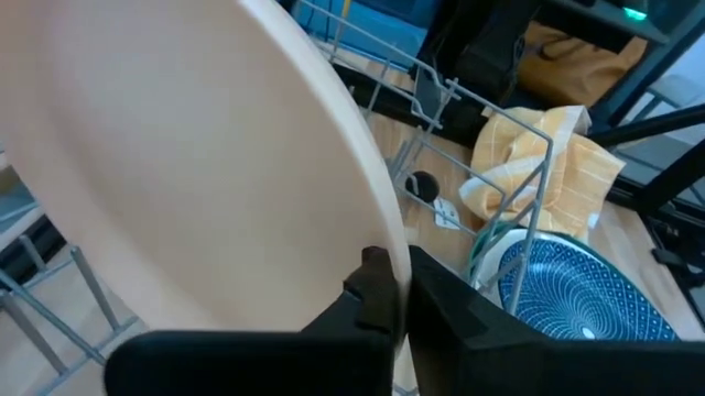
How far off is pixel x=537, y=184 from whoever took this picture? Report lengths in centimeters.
It's about 45.7cm away.
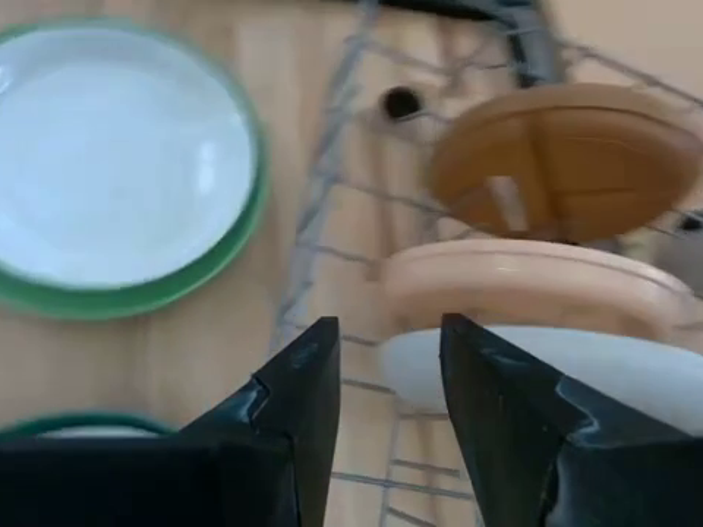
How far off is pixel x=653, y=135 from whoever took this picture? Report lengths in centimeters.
It's about 28.6cm away.
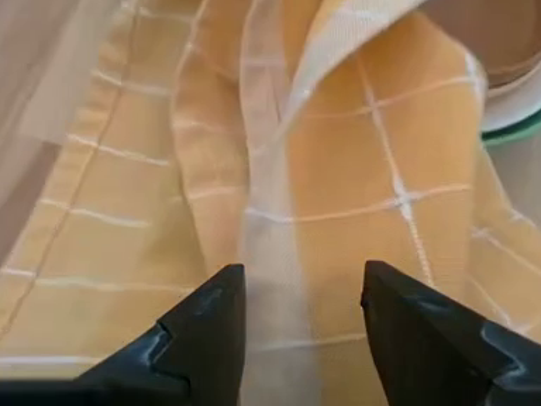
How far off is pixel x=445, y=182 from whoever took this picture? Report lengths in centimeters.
It's about 14.5cm away.
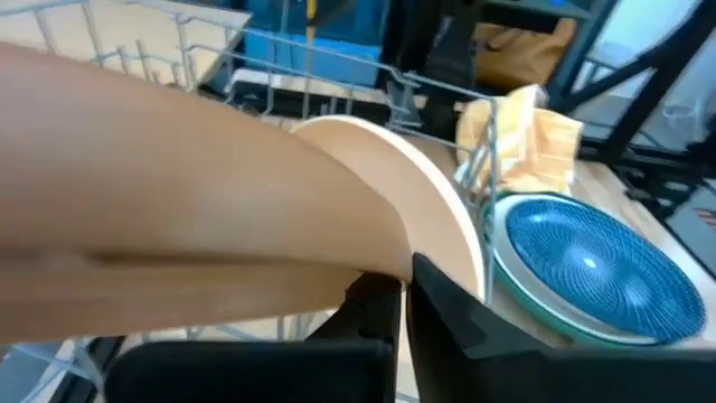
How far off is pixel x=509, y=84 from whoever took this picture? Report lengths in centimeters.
It's about 141.3cm away.
